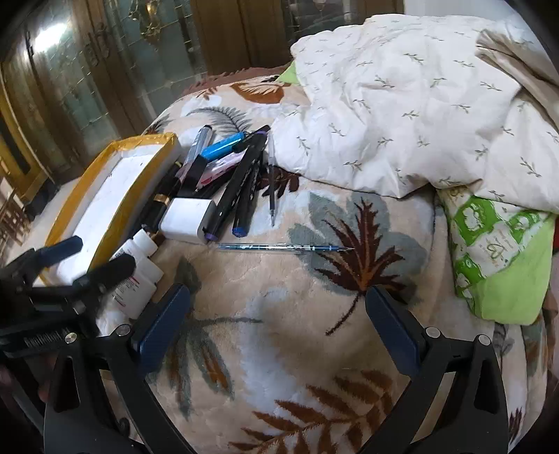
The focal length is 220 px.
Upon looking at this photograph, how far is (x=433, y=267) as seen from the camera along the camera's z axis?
0.15m

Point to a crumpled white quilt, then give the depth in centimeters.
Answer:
[412, 105], 17.3 centimeters

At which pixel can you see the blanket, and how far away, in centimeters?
[280,349], 14.9 centimeters

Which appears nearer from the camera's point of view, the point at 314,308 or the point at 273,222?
the point at 314,308

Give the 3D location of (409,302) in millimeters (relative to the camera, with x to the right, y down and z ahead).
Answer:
(111, 62, 148)

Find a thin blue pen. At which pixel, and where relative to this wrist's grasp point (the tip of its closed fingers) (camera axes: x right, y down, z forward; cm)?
(283, 247), offset (0.5, -1.9, 7.2)

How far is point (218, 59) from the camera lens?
0.79 m

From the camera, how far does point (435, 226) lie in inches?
7.23

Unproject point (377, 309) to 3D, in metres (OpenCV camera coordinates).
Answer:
(0.050, 0.040, 0.094)

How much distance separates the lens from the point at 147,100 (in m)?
0.96

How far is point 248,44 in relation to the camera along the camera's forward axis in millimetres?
731

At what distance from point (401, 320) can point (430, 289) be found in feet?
0.34

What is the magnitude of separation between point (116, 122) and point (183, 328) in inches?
62.16

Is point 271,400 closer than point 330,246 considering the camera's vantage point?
Yes

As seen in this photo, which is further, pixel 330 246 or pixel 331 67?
pixel 331 67

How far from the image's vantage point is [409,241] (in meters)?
0.19

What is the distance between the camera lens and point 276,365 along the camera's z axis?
0.464 ft

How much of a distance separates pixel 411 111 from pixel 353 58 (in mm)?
135

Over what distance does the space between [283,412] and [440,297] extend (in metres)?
0.16

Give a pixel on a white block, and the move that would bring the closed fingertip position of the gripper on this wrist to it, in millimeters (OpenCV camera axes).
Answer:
(187, 218), offset (-93, -47, 77)

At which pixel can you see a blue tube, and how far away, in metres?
[224,143], 0.283 metres

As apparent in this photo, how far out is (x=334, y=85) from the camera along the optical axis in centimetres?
26.2
